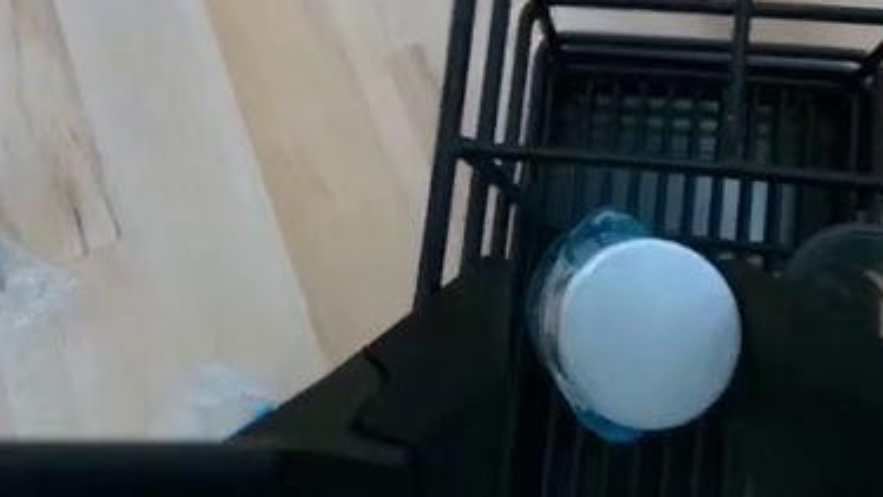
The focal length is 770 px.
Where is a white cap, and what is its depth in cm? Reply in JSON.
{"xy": [651, 335], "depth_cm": 7.8}
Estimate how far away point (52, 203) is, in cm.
21.6
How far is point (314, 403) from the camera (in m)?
0.066
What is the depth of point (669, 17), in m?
0.204
